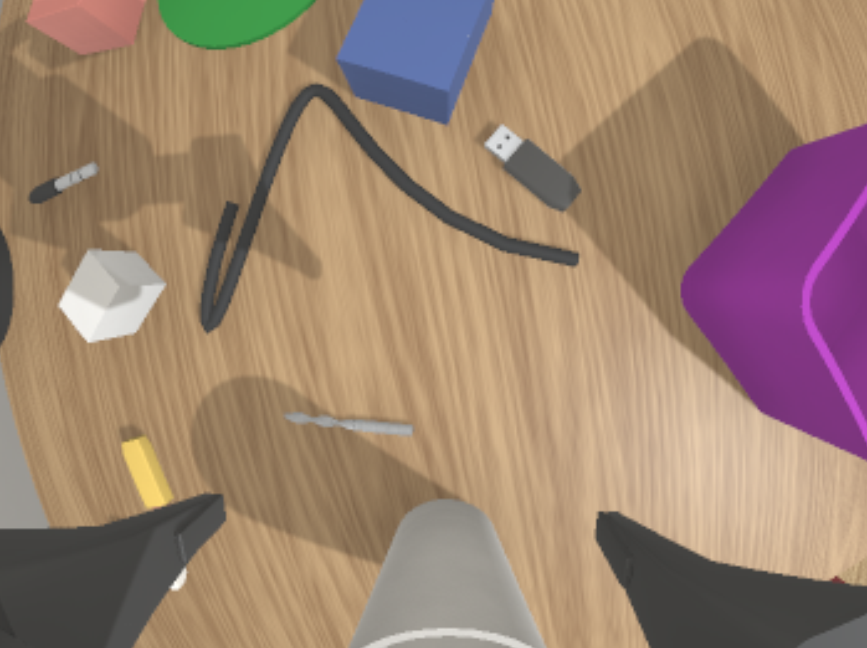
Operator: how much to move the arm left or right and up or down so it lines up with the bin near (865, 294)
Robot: Just 0.245 m right and 0.046 m up.
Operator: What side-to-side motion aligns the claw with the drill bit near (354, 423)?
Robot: It comes to 0.033 m left.
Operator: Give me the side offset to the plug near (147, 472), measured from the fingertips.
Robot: 0.141 m left to line up with the plug near (147, 472).
